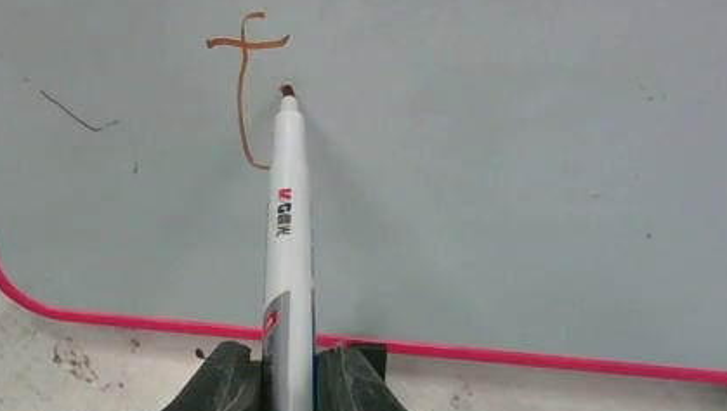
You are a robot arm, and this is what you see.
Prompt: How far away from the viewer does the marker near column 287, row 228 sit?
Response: The camera is 157 millimetres from the marker near column 287, row 228.

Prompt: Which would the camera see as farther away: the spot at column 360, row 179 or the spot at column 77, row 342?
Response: The spot at column 77, row 342 is farther.

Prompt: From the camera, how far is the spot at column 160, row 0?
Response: Roughly 195 millimetres from the viewpoint.

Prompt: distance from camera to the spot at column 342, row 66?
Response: Depth: 203 millimetres.

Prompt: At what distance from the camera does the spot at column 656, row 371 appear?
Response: That's 258 millimetres.

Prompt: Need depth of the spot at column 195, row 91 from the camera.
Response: Depth: 209 millimetres.

